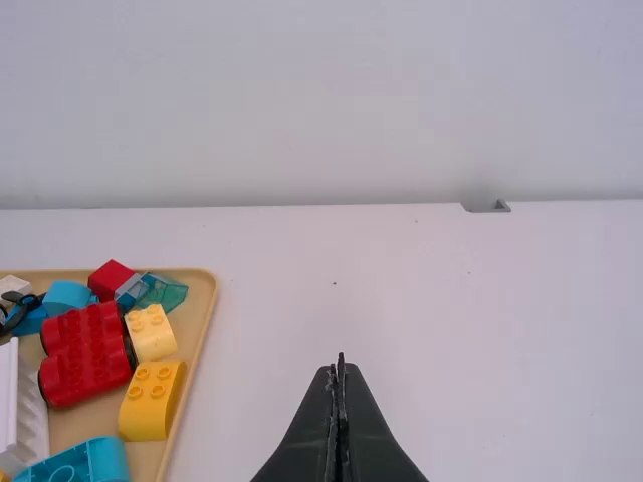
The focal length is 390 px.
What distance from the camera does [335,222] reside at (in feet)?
1.719

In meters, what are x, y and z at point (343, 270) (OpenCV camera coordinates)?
(0.014, 0.029, 0.438)

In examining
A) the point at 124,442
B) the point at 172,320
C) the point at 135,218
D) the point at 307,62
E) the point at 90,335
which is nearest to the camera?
the point at 124,442

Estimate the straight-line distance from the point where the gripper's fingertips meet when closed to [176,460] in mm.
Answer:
226

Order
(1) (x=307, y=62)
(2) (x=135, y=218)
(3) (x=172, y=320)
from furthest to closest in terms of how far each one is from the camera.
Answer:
(2) (x=135, y=218), (1) (x=307, y=62), (3) (x=172, y=320)

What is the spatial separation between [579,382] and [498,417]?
0.273 feet

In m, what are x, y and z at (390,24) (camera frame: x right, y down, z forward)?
(0.073, -0.270, 0.476)

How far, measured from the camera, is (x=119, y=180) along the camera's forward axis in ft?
1.820

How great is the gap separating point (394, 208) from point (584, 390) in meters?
0.320

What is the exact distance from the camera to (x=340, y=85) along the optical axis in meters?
0.509

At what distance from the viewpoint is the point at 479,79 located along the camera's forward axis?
516 millimetres

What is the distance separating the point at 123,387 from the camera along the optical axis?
30.3 centimetres

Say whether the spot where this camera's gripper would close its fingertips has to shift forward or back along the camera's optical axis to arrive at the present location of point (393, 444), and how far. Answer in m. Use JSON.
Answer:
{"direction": "back", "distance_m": 0.035}

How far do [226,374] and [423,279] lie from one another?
0.734 feet

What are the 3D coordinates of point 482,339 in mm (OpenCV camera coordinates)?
(138, 86, 354)

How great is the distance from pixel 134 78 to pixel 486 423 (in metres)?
0.536

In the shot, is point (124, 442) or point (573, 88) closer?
point (124, 442)

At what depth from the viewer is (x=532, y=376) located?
32.1cm

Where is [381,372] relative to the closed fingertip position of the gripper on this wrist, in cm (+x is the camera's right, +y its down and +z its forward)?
(4.2, 7.1, 22.9)

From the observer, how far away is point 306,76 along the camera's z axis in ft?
1.644

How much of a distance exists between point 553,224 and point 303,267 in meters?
0.345

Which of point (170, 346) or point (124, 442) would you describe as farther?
point (170, 346)

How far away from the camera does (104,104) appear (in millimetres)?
502

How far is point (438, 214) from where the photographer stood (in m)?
0.545

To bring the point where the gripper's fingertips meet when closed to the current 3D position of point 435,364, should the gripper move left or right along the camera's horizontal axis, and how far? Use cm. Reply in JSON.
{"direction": "right", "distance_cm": 8.9}

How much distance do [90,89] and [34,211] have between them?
0.636 ft

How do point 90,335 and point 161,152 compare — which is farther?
point 161,152
